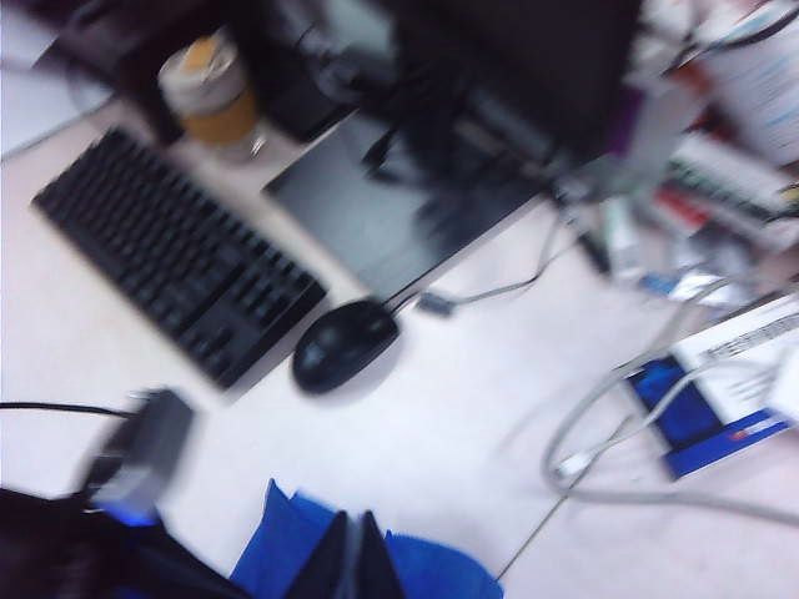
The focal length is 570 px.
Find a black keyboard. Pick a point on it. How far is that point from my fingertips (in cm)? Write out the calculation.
Where the fingertips would meet: at (353, 518), depth ≈ 9.6 cm
Black keyboard: at (217, 287), depth ≈ 55.4 cm
Ahead = object depth - fingertip depth = 55.4 - 9.6 = 45.8 cm
Right of the fingertips ≈ -17.5 cm
Down from the fingertips ≈ -4.7 cm
Total distance = √(ahead² + right² + down²) = √(45.8² + (-17.5)² + (-4.7)²) = 49.3 cm
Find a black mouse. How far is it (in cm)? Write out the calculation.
Position in the image: (353, 333)
Opposite edges: (295, 379), (384, 308)
Size in pixels = √((384 - 295)² + (379 - 308)²) = 114 px
True size ≈ 10.4 cm
Depth = focal length × true size / size in pixels = 570 × 10.4 / 114 = 52.0 cm
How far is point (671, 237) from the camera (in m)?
0.554
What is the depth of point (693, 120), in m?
0.561
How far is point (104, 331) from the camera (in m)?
0.587
